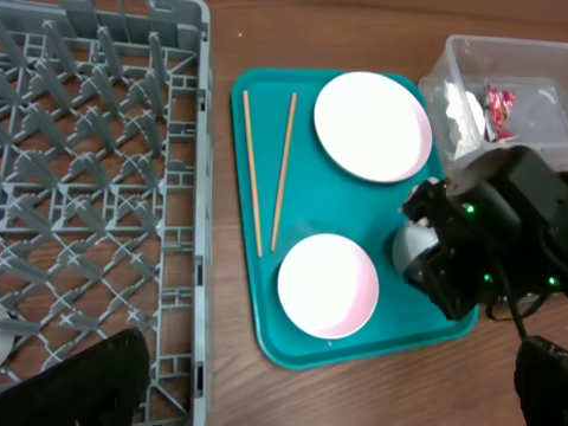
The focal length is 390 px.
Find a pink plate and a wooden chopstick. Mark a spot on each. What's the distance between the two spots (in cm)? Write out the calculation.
Pink plate: at (370, 117), depth ≈ 59.3 cm
Wooden chopstick: at (291, 114), depth ≈ 55.8 cm
Difference in the image plane ≈ 11.8 cm
Depth difference = 59.3 - 55.8 = 3.5 cm
Straight-line distance = √(difference in the image plane² + depth difference²) = √(11.8² + 3.5²) = 12.3 cm
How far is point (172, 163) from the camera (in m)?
0.47
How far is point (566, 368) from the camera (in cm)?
7.6
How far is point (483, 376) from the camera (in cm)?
51.0
